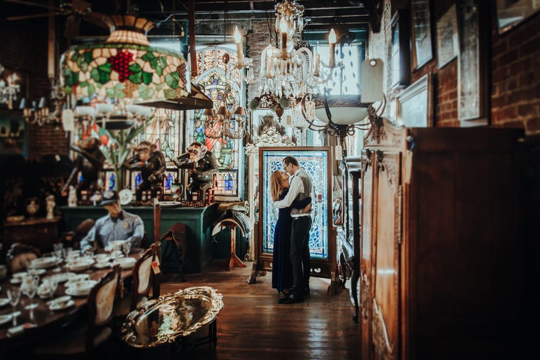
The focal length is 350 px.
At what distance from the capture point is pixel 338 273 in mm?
5485

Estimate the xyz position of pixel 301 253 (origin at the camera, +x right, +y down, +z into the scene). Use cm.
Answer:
(42, 100, 480)

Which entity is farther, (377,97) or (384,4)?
(384,4)

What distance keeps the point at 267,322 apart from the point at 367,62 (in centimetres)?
304

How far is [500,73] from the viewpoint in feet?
6.44

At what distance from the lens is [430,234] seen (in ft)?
5.62

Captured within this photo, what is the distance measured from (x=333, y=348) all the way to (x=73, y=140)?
2995 mm

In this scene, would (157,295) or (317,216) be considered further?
(317,216)

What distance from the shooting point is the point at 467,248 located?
1.69 metres

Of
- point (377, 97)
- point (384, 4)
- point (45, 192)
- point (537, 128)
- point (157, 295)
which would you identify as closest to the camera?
point (537, 128)

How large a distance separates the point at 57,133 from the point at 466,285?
246 centimetres

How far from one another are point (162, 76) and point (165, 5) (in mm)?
954

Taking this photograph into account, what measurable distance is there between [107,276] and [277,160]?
3458mm

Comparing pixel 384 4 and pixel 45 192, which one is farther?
pixel 384 4

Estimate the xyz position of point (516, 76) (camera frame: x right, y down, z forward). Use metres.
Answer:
(1.27, -0.53, 1.81)

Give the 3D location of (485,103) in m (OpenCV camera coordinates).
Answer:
(1.27, -0.45, 2.07)

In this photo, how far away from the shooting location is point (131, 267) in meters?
2.75

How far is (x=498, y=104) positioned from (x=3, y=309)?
2949mm

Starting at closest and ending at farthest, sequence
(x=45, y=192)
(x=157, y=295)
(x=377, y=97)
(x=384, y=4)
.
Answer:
(x=45, y=192) → (x=377, y=97) → (x=157, y=295) → (x=384, y=4)

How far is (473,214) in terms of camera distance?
66.7 inches

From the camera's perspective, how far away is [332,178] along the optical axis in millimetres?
5146

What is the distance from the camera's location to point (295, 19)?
373cm

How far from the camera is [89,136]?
90.6 inches
